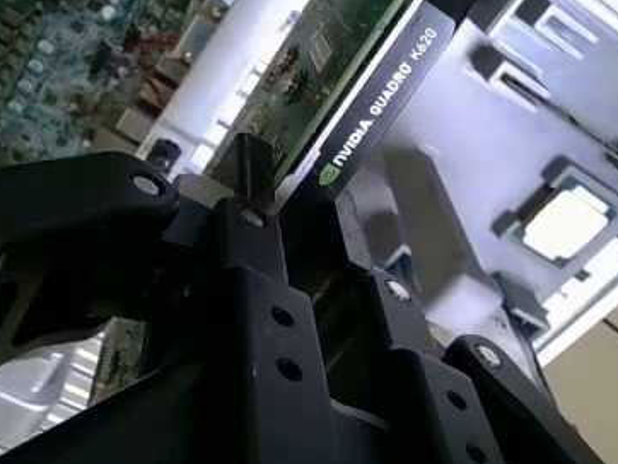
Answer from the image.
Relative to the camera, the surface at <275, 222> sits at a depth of 4.7 inches.
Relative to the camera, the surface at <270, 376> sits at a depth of 3.1 inches.
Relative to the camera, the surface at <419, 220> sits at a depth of 14.6 inches.
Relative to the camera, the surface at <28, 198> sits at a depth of 3.4 inches.
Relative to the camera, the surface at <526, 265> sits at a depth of 18.4 inches.
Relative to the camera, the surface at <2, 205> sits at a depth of 3.3 inches.
